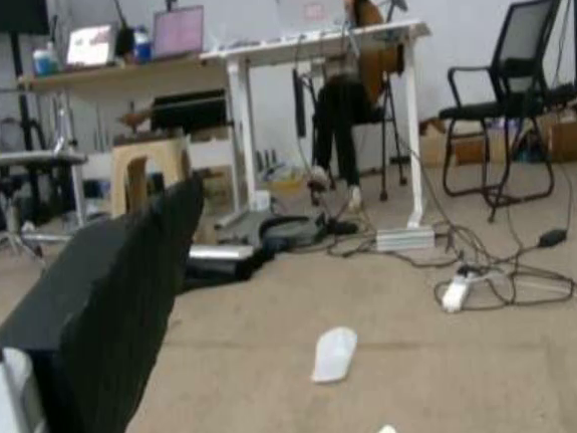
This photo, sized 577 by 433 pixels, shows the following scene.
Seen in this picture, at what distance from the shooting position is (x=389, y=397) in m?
1.076

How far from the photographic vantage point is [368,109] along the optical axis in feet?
9.723

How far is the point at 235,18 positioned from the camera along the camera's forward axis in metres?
4.893

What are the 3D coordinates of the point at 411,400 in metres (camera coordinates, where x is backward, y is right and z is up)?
(-1.044, 0.269, -0.299)

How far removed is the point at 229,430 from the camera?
1.078 metres

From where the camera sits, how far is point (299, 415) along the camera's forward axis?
3.544 feet

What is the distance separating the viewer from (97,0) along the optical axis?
4907 mm

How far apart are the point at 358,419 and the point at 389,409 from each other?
69mm

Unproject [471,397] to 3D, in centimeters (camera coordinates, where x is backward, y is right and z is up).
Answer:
(-100.9, 39.0, -29.0)

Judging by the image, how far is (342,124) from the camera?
2936 mm

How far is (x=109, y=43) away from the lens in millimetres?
3181

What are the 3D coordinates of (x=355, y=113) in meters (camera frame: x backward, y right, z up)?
(-2.978, 0.420, 0.479)

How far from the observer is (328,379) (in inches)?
46.18

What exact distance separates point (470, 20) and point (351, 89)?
72.10 inches
